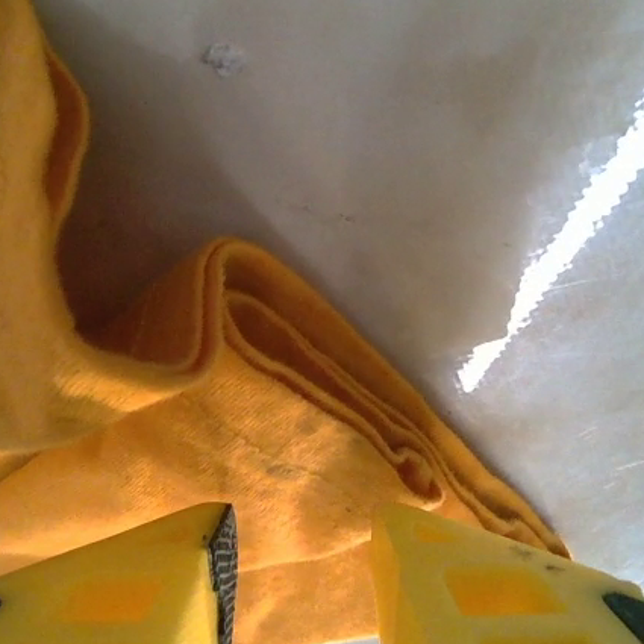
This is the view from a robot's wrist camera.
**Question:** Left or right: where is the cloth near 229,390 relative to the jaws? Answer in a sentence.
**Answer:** The lateral correction needed for the cloth near 229,390 is to the left.

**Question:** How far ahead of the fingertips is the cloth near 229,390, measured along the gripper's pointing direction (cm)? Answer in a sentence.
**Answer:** Moving straight along its axis, the tool tip reaches the level of the cloth near 229,390 after 1 centimeter.

